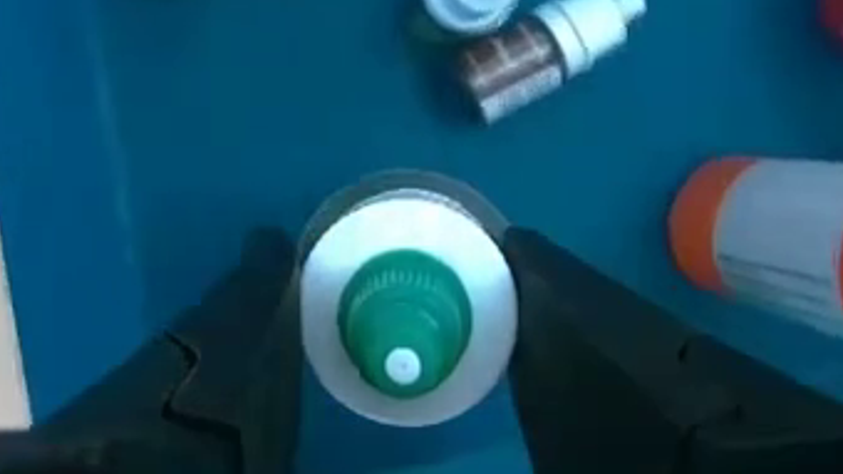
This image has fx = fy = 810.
the green-capped bottle at pixel (397, 301) distance from viewpoint (cm): 9
